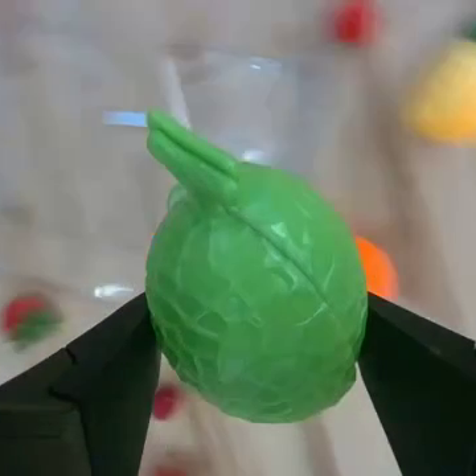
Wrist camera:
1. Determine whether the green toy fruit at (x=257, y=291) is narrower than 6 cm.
Yep.
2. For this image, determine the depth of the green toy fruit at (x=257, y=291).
8 cm.
